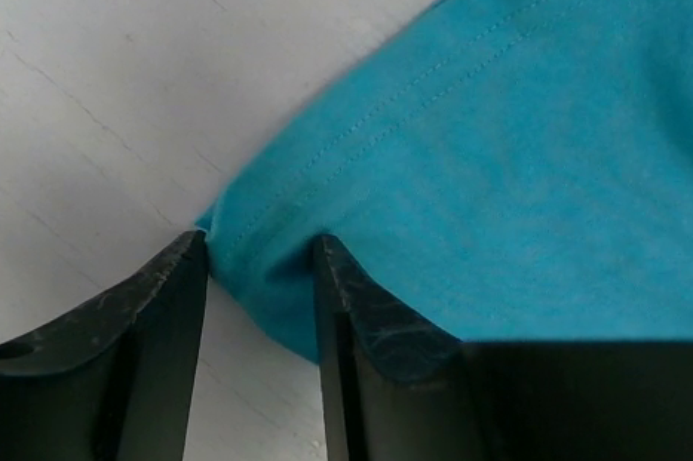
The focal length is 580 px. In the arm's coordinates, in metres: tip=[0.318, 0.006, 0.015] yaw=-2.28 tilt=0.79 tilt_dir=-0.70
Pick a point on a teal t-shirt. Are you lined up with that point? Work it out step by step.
Teal t-shirt: at (537, 165)
Going straight down, the gripper lands at: (257, 247)
Offset right in the image ≈ 0.070 m
Offset up in the image ≈ 0.022 m
Image right, in the arm's axes = (cos(yaw), sin(yaw)) = (cos(-2.28), sin(-2.28)) = (-0.651, -0.759)
Image up, in the arm's axes = (-sin(yaw), cos(yaw)) = (0.759, -0.651)
Move = offset right × image right + offset up × image up = 0.070 × (-0.651, -0.759) + 0.022 × (0.759, -0.651) = (-0.029, -0.067) m
Goal = tip + move = (0.318, 0.006) + (-0.029, -0.067) = (0.289, -0.061) m
Distance to move = √((-0.029)² + (-0.067)²) = 0.073 m
Lined up (within 0.02 m)? 0.073 ≥ 0.02, so no
